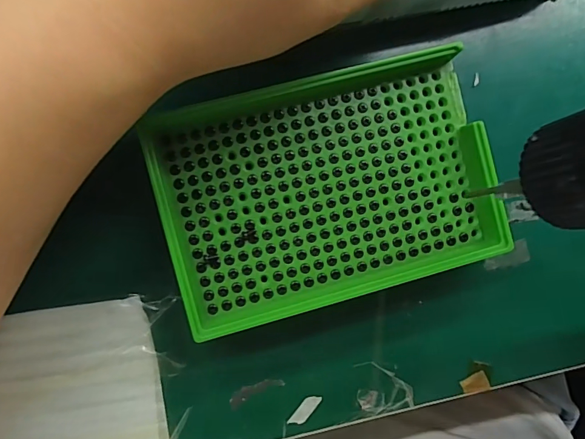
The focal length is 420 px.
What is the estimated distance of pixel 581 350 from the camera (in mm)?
200

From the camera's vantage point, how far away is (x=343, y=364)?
195 mm

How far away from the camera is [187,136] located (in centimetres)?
17.2

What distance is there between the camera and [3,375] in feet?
0.541

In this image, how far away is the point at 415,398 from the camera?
198 mm

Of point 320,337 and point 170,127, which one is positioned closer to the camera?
point 170,127

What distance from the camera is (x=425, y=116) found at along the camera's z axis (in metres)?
0.185

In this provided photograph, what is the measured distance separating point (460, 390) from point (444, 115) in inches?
5.06

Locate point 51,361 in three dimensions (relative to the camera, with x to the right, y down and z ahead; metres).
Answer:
(-0.101, 0.059, 0.171)

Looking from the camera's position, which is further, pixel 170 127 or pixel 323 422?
pixel 323 422

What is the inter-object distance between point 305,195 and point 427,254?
0.060 m

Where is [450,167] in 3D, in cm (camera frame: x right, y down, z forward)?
(7.0, -2.3, 18.6)

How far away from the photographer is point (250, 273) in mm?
175

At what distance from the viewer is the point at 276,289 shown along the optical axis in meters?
0.177

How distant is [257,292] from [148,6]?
4.42 inches

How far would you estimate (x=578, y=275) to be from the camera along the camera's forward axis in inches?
7.86

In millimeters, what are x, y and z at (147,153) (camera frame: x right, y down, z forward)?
(-56, -26, 159)

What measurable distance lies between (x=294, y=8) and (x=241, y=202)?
0.258ft

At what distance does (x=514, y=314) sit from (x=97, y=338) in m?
0.194

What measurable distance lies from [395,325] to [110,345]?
12.9 centimetres
